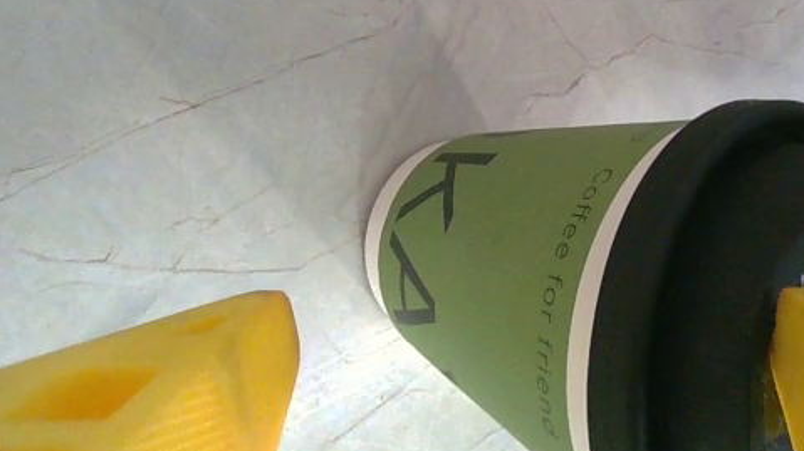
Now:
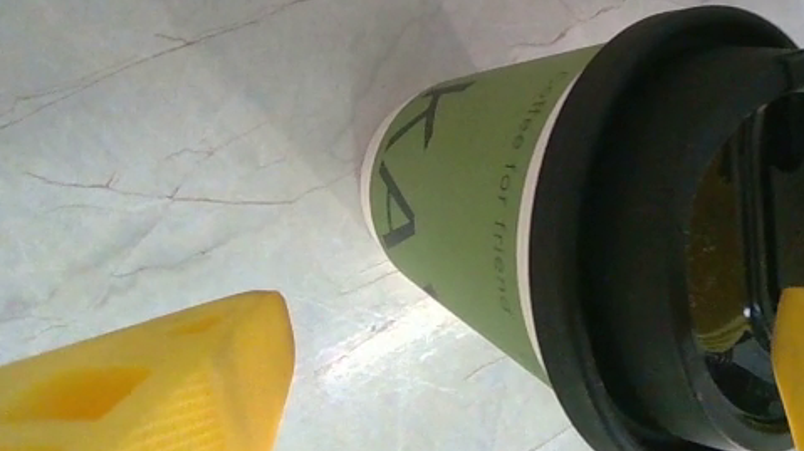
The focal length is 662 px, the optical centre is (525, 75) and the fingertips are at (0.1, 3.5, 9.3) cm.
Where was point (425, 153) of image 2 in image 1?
[446, 236]
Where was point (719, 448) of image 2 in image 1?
out of view
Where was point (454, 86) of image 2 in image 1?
[472, 154]
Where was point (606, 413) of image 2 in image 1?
out of view
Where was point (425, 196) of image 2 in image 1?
[448, 286]
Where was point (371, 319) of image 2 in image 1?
[380, 389]
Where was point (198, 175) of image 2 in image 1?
[202, 244]
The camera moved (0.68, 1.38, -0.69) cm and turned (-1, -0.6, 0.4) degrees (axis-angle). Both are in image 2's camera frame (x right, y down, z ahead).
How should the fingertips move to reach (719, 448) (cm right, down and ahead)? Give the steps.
Match in image 1: out of view, so can't triangulate
Depth by eye ≈ 10.8 cm
Right of the camera = (x - centre x) × depth / focal length = (719 - 525) × 10.8 / 662 = 3.2 cm
Down from the camera = (y - centre y) × depth / focal length = (448 - 75) × 10.8 / 662 = 6.1 cm
Offset = (right, down, depth) - fingertips = (3.2, 6.1, 10.8) - (0.1, 3.5, 9.3) = (3.1, 2.6, 1.5) cm
Between the fingers? no
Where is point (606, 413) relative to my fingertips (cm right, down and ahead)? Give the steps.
Match in image 1: out of view, so can't triangulate
Depth by eye ≈ 10.4 cm
Right of the camera = (x - centre x) × depth / focal length = (606 - 525) × 10.4 / 662 = 1.3 cm
Down from the camera = (y - centre y) × depth / focal length = (413 - 75) × 10.4 / 662 = 5.3 cm
Offset = (right, down, depth) - fingertips = (1.3, 5.3, 10.4) - (0.1, 3.5, 9.3) = (1.2, 1.8, 1.1) cm
Between the fingers? no
